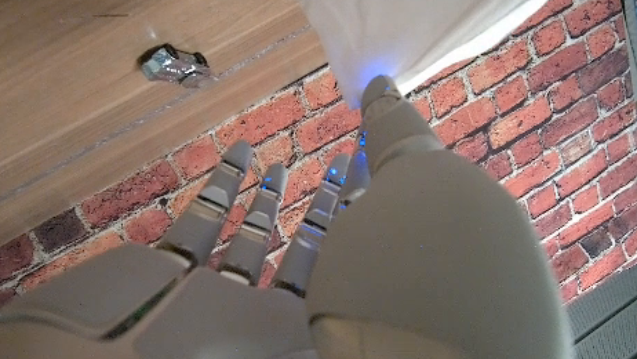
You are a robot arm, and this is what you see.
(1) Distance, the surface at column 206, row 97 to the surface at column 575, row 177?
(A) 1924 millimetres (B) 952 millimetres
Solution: (B)
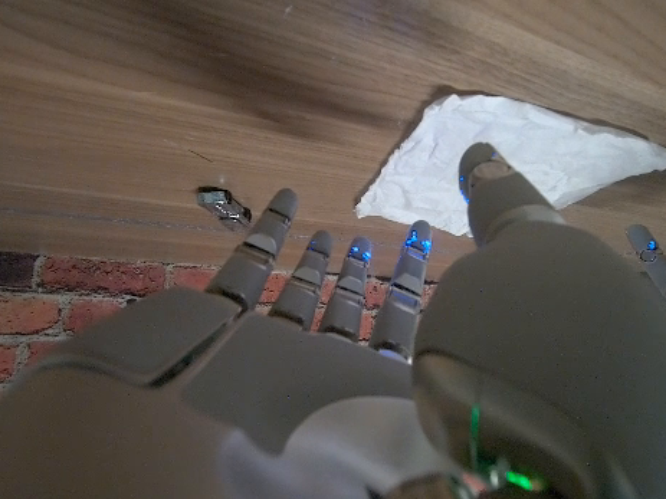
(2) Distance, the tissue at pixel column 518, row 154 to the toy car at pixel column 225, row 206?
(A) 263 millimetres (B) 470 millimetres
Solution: (A)
